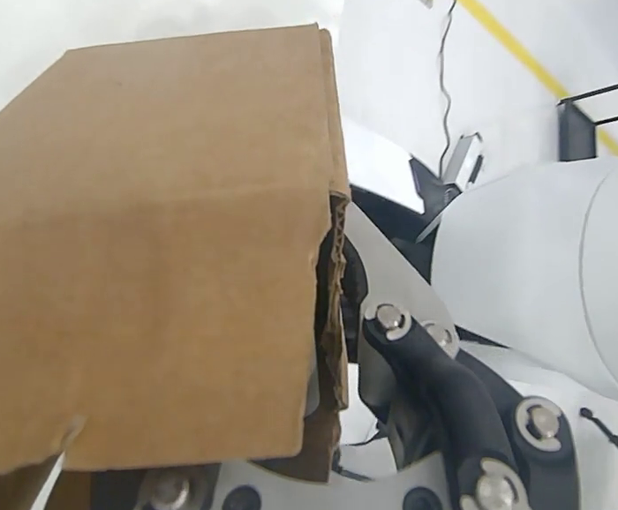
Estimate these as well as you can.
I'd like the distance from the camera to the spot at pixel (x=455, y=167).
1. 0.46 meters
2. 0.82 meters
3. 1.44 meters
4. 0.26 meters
3
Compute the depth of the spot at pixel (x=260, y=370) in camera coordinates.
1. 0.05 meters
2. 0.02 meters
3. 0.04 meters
1
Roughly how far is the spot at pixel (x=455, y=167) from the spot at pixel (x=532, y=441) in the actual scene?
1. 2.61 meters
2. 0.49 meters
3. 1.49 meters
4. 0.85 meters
3
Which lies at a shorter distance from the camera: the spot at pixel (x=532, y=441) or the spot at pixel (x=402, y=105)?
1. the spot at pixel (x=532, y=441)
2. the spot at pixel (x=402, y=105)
1
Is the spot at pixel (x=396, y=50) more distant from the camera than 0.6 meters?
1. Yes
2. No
1
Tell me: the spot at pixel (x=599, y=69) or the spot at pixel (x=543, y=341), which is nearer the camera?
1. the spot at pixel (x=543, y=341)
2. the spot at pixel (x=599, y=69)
1
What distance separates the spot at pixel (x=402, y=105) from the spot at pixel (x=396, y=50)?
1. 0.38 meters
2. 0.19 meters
2
